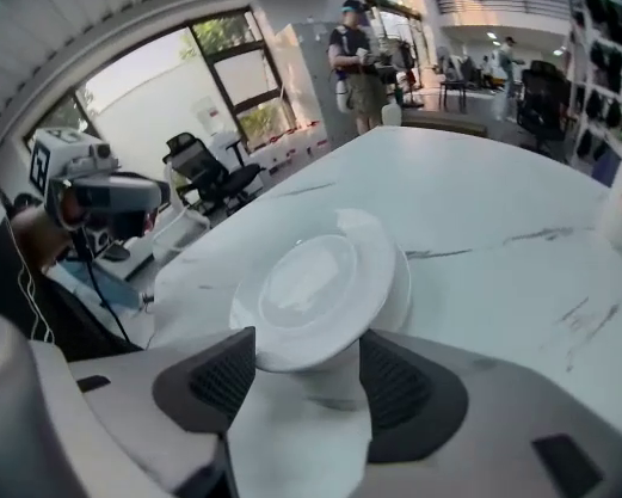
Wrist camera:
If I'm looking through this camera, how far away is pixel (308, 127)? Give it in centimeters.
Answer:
237.2 centimeters.
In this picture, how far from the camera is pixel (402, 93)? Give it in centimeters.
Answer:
280.6 centimeters.
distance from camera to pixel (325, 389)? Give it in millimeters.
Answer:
116 millimeters.
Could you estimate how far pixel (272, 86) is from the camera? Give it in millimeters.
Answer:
2234 millimeters.
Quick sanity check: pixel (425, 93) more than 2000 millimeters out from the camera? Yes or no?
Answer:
Yes.
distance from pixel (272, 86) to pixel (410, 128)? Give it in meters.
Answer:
3.027 meters.
